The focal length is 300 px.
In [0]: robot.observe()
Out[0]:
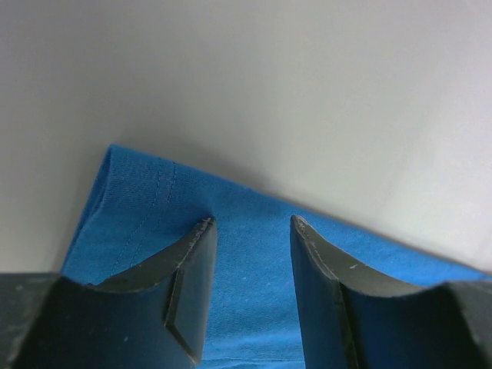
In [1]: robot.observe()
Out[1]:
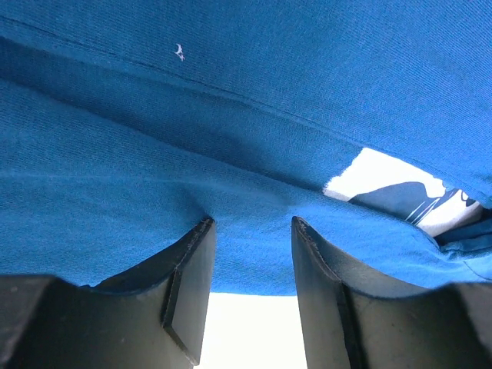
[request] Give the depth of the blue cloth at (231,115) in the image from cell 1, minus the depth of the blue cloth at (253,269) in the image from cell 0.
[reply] -5.9 centimetres
